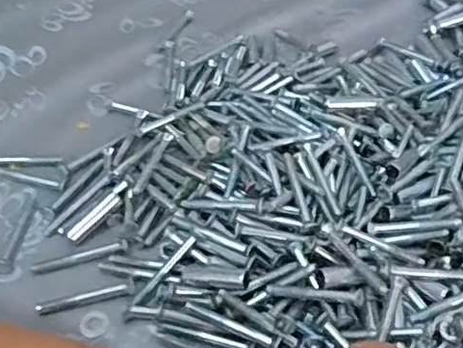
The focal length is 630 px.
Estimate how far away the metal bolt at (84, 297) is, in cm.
36.3
